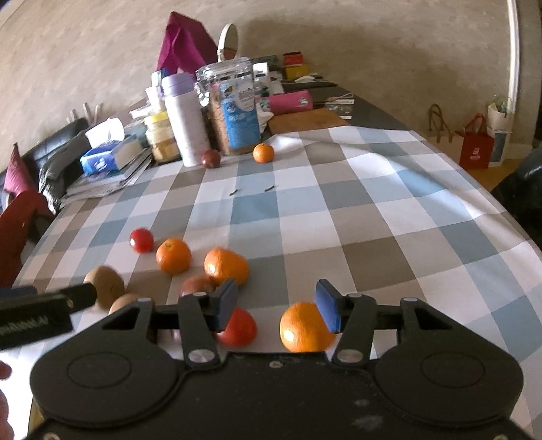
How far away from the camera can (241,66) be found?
401 millimetres

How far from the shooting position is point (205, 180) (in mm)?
437

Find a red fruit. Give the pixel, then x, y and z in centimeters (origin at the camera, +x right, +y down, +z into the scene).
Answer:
(238, 327), at (-3.1, 8.3, 18.6)

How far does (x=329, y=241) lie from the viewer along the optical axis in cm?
28.3

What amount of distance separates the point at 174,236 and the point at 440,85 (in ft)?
6.572

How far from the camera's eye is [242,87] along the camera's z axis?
42.0 cm

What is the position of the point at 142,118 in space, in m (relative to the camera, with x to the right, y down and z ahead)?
(-0.491, -0.378, 0.769)

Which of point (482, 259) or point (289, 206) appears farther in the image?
point (289, 206)

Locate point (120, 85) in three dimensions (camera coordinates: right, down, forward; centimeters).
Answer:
(-108.0, -93.6, 129.9)

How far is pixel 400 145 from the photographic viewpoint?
17.90 inches

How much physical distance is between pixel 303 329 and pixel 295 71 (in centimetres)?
147.6

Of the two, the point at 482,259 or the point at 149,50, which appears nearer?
the point at 482,259

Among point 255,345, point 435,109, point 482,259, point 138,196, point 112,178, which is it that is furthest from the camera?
point 435,109

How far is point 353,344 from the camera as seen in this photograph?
60 millimetres

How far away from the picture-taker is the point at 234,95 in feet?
1.379

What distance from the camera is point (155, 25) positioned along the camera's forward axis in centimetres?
108.9

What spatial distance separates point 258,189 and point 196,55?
720 millimetres

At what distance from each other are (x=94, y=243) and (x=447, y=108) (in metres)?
2.198
